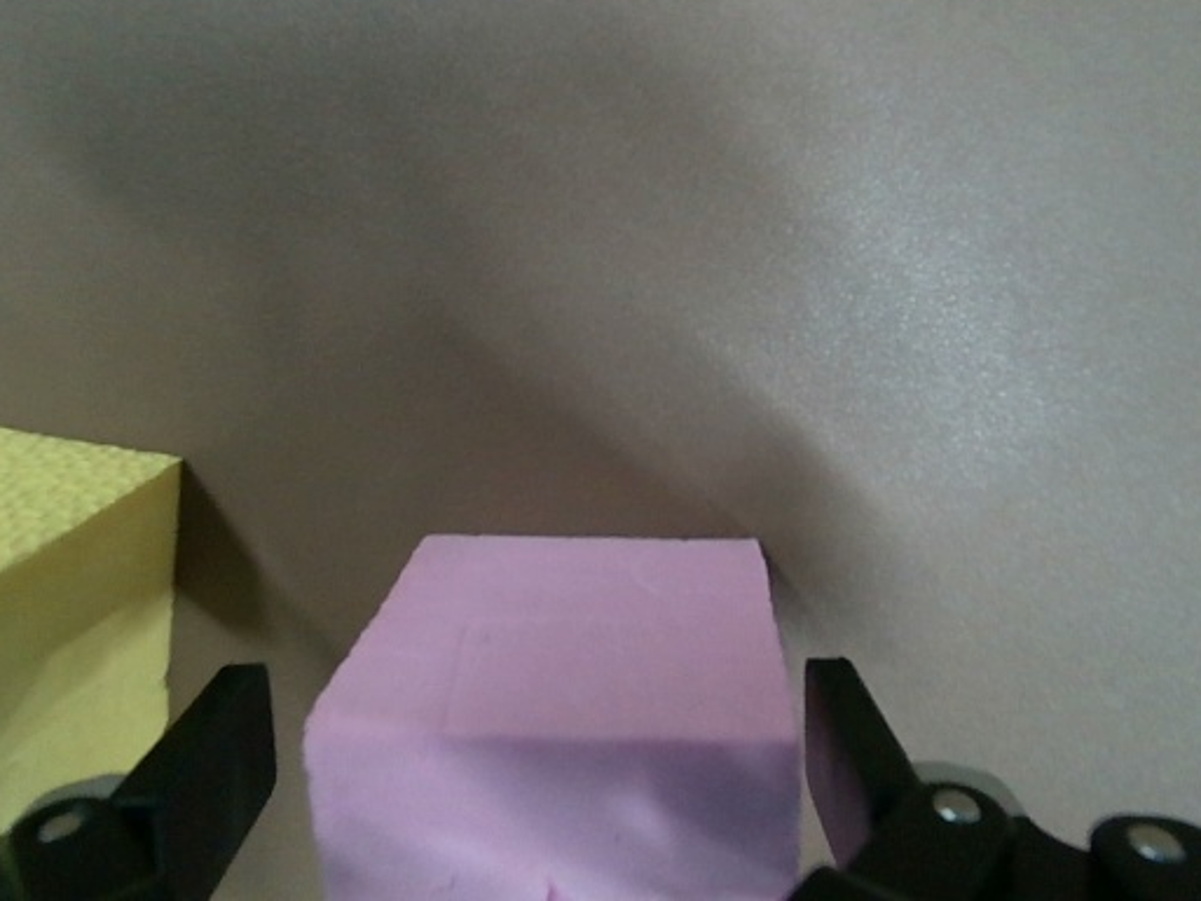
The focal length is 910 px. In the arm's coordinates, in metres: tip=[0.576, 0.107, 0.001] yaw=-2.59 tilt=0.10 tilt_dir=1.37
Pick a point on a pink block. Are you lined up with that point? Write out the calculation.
Pink block: at (560, 726)
Spot straight below the gripper: (544, 655)
Gap right in the image ~ 0.009 m
Gap up in the image ~ 0.024 m, after correcting for the viewing angle (in raw pixels, the point is below the landing spot)
Image right, in the arm's axes = (cos(yaw), sin(yaw)) = (cos(-2.59), sin(-2.59)) = (-0.852, -0.524)
Image up, in the arm's axes = (-sin(yaw), cos(yaw)) = (0.524, -0.852)
Move = gap right * image right + gap up * image up = 0.009 * (-0.852, -0.524) + 0.024 * (0.524, -0.852) = (0.005, -0.025) m
New position = tip + move = (0.576, 0.107) + (0.005, -0.025) = (0.581, 0.082) m
Distance to move = sqrt(0.005**2 + (-0.025)**2) = 0.025 m
Lined up (within 0.02 m)? 0.025 >= 0.02, so no
